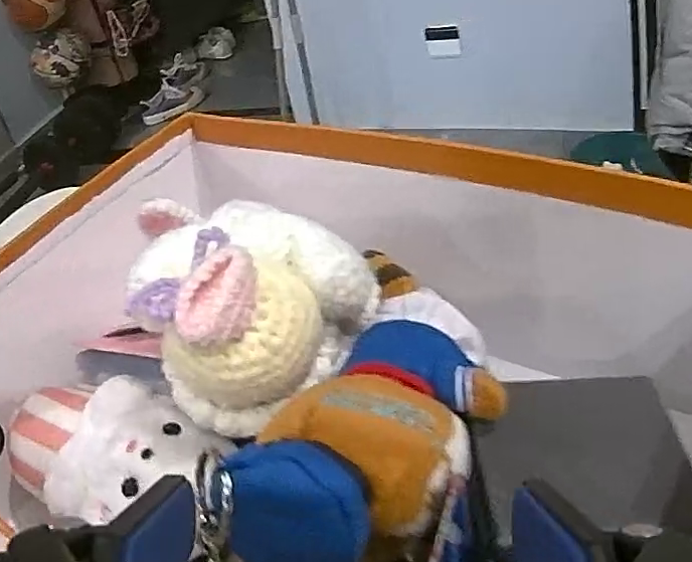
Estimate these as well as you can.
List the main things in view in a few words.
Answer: Plush toys, open box, dark flat item, shoes, balls, gripper
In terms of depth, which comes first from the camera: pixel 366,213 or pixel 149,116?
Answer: pixel 366,213
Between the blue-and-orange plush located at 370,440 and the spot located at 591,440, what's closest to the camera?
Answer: blue-and-orange plush
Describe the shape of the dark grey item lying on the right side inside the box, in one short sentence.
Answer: It looks flat and rectangular.
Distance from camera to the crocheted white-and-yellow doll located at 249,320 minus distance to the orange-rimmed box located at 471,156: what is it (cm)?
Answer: -5.4
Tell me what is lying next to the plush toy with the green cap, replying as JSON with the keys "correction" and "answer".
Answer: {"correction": "The cap on the plush toy is blue, not green.", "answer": "A white plush with black eyes lies next to it."}
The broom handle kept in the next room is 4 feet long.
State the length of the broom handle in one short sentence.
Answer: The broom handle is 4 feet long.
